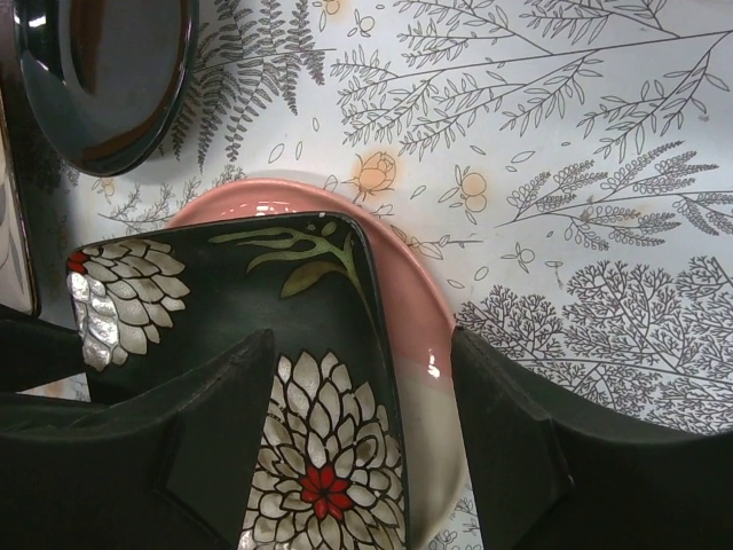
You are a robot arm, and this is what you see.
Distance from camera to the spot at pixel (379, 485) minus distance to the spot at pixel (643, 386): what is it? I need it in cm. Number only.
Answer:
2.8
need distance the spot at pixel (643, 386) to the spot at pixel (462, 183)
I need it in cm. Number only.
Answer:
10.7
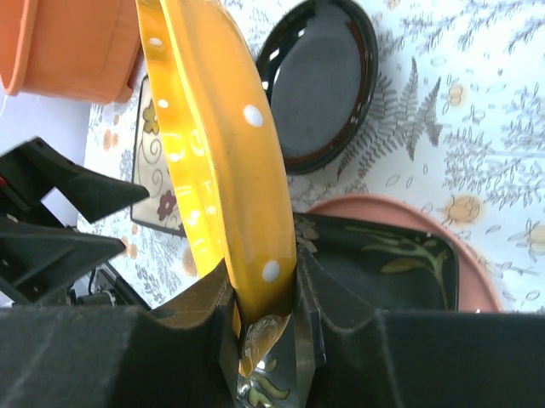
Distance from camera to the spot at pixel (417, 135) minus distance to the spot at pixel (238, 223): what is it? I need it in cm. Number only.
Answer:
15.2
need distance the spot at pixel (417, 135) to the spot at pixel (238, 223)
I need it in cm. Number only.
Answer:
20.2
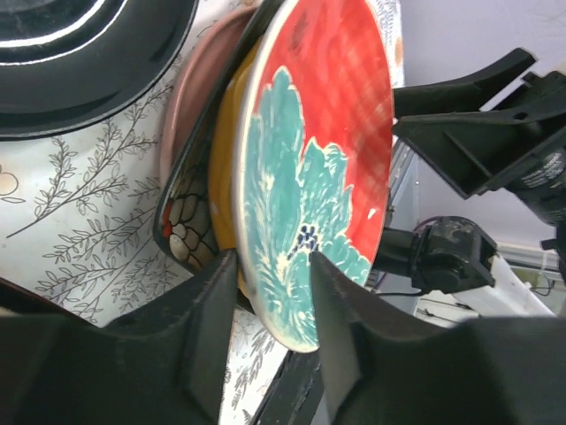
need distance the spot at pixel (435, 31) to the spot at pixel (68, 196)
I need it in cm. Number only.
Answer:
56.6
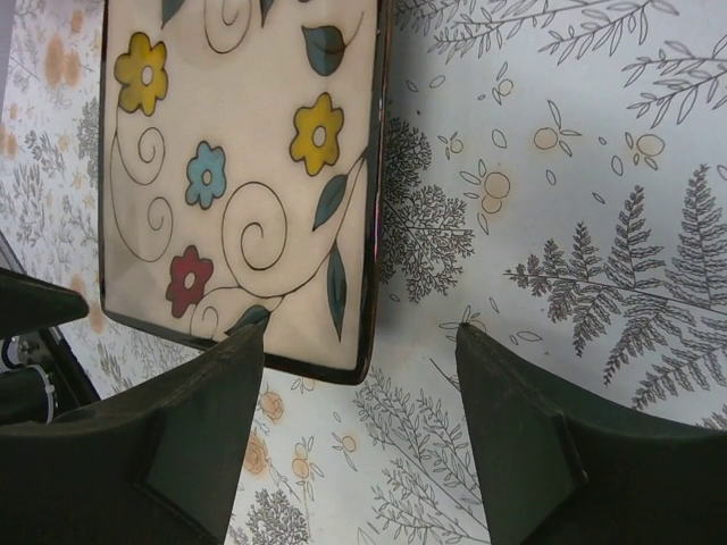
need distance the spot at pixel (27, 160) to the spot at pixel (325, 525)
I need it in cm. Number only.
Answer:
47.8
